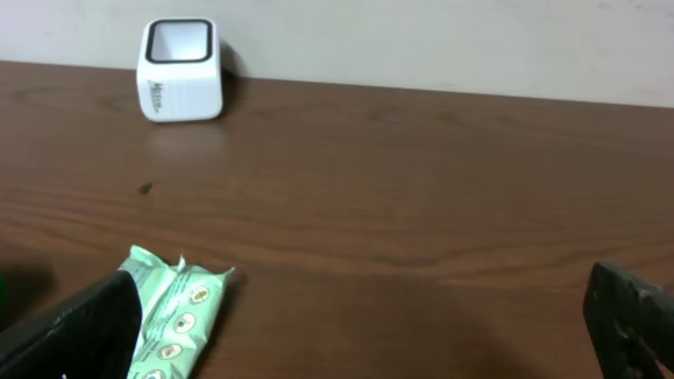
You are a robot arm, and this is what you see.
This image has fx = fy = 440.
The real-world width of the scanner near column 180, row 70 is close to 0.088 m.
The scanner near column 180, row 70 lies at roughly 0.476 m from the camera.
